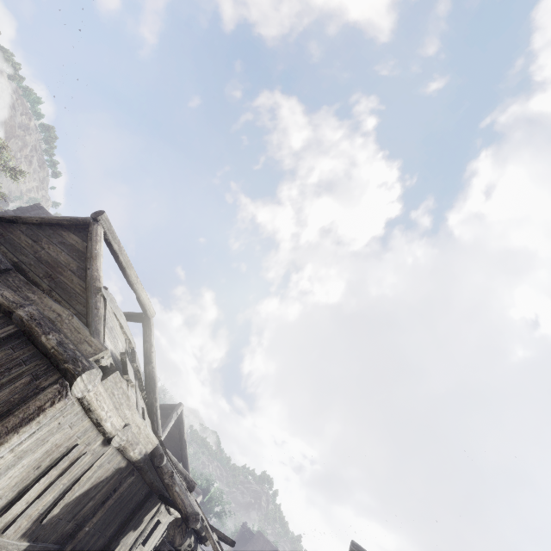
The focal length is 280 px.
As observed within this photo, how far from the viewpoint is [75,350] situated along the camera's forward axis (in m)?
5.58

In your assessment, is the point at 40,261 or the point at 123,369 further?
the point at 40,261

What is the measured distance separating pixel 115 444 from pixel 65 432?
171 centimetres

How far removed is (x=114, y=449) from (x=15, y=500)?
2.18 metres

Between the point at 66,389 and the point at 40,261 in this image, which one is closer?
the point at 66,389

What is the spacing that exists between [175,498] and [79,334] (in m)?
5.65

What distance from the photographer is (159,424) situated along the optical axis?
902 cm

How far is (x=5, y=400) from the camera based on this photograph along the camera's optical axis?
15.3ft

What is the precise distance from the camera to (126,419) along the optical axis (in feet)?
22.7

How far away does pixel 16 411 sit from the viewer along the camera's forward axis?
454 cm

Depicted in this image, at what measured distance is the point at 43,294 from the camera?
671 cm

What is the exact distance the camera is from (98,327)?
20.4 ft

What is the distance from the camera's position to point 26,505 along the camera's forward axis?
209 inches

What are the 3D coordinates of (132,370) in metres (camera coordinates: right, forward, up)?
(-3.86, 7.42, -2.56)

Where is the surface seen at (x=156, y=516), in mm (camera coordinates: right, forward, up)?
(-4791, 11070, -9704)

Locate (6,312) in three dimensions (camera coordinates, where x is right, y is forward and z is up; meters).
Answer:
(-5.92, 6.06, -0.82)

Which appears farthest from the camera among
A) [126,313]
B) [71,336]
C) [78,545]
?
[126,313]

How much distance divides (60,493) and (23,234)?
719 centimetres

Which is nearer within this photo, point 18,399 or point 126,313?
point 18,399

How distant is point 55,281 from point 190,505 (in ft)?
23.7

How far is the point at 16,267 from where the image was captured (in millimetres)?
7469

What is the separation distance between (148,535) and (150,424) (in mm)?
7283

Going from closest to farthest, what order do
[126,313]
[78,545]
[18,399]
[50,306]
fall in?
[18,399], [50,306], [78,545], [126,313]
